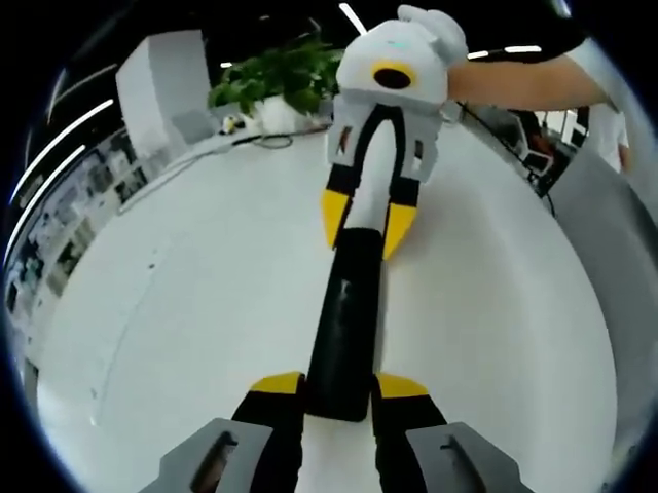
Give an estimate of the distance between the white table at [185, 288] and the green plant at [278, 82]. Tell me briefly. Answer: Roughly 47.7 centimetres.
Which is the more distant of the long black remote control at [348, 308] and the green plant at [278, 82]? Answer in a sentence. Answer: That would be the green plant.
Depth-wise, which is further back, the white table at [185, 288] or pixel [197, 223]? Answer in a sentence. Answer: Pixel [197, 223] is the more distant one.
